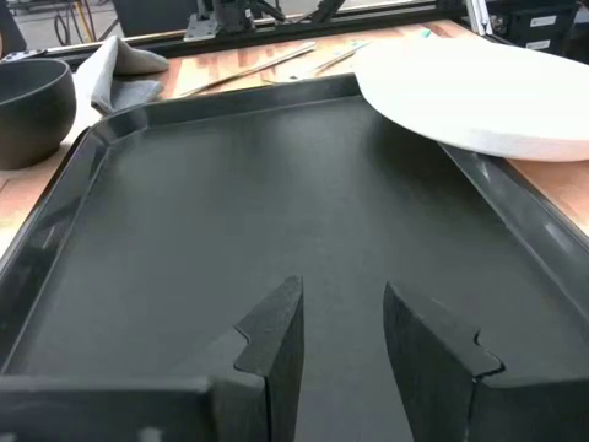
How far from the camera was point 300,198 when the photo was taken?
310 millimetres

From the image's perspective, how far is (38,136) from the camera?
1.254ft

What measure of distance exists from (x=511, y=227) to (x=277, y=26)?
54.2cm

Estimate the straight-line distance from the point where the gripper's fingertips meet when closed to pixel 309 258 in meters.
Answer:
0.149

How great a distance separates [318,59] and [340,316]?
18.19 inches

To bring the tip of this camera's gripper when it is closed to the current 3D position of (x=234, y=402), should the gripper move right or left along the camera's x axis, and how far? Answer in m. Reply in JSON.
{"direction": "left", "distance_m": 0.020}

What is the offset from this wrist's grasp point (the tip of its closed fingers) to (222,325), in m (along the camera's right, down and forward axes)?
(-0.055, 0.040, 0.119)

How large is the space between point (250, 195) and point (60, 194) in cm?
16.5

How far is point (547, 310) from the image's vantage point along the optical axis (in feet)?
0.681

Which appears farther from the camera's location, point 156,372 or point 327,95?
point 327,95

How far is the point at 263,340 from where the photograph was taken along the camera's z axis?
70 mm

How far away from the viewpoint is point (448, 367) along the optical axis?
2.56 inches

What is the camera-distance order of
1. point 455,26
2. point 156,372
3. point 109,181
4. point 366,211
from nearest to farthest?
point 156,372 → point 366,211 → point 109,181 → point 455,26

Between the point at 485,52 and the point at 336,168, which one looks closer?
the point at 336,168

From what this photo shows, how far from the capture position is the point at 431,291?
22.9 cm

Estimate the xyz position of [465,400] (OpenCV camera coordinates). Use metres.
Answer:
(0.027, 0.028, 0.060)

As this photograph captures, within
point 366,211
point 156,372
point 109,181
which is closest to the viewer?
point 156,372

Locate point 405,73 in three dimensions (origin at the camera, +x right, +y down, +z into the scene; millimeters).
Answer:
(118, -157, 419)

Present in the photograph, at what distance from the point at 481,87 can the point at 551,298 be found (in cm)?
31.2

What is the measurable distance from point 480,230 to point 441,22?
0.537 metres

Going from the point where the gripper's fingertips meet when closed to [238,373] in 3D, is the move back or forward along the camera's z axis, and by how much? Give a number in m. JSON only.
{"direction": "back", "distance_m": 0.051}

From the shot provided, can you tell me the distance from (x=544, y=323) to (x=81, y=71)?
1.858 feet

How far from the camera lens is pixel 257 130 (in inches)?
16.41

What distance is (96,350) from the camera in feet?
0.725

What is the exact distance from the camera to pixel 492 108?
0.410 m

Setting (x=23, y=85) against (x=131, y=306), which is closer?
(x=131, y=306)

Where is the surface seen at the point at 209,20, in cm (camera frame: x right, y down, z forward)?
(-15.0, -35.4, 70.5)
